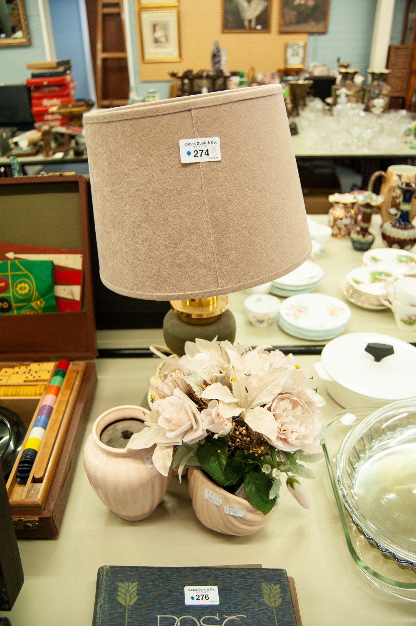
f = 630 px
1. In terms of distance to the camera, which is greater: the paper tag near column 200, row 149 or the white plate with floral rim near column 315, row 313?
The white plate with floral rim.
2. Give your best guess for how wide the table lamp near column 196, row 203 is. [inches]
11.9 inches.
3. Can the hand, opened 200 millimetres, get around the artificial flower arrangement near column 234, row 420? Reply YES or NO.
NO.
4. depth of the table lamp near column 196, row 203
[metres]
0.884 metres.
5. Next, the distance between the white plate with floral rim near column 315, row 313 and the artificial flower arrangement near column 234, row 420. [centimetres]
66.8 centimetres.
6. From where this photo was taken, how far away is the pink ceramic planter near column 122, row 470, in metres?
0.982 metres.
